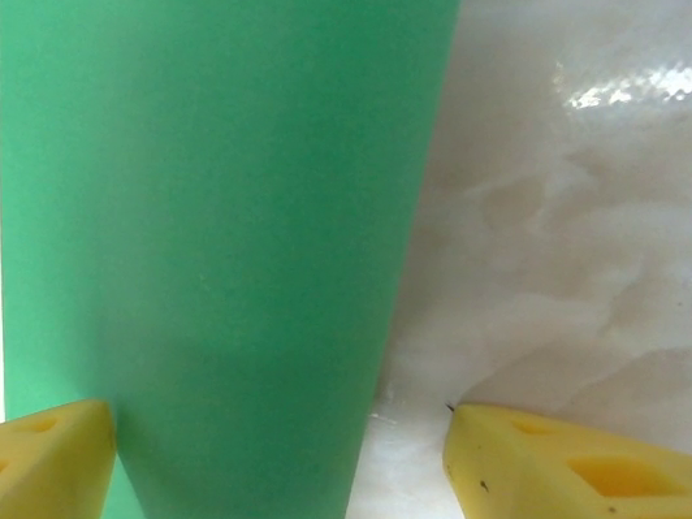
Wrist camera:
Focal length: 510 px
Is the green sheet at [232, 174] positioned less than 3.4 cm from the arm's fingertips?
no
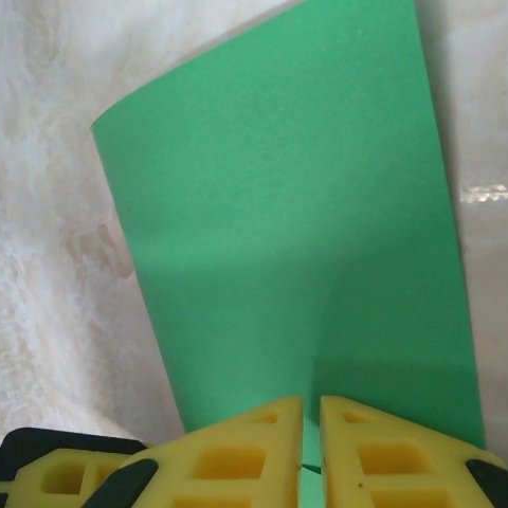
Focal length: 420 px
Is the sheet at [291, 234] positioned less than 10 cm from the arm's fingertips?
yes
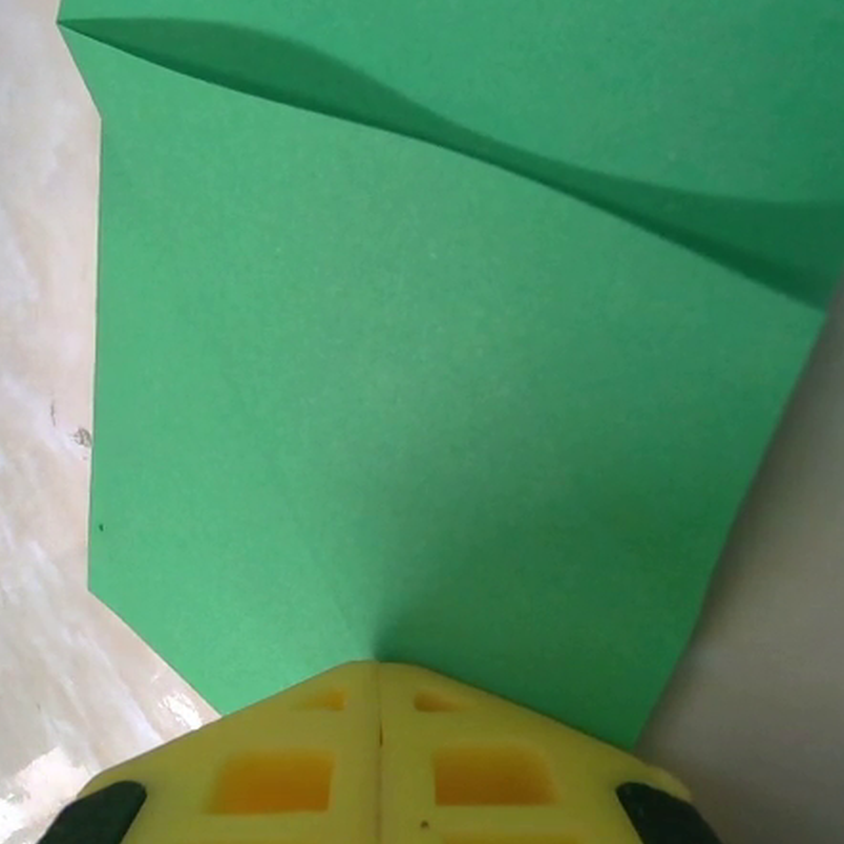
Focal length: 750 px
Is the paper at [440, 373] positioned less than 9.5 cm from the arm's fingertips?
yes
